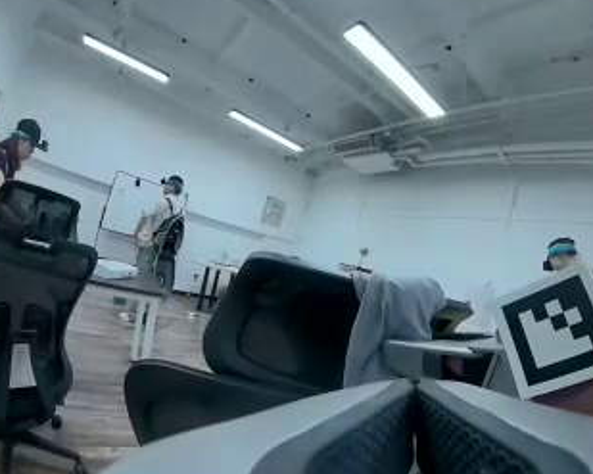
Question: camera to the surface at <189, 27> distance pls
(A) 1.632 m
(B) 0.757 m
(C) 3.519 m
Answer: (C)

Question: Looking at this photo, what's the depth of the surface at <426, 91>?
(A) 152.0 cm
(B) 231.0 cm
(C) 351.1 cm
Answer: (B)

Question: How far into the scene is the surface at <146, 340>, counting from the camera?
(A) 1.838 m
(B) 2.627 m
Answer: (A)

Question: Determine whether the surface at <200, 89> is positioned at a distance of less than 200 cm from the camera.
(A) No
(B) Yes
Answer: (A)

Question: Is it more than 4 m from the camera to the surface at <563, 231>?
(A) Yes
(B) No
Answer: (B)

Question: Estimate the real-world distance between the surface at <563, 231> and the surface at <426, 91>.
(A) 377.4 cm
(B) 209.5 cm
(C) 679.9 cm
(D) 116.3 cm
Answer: (B)

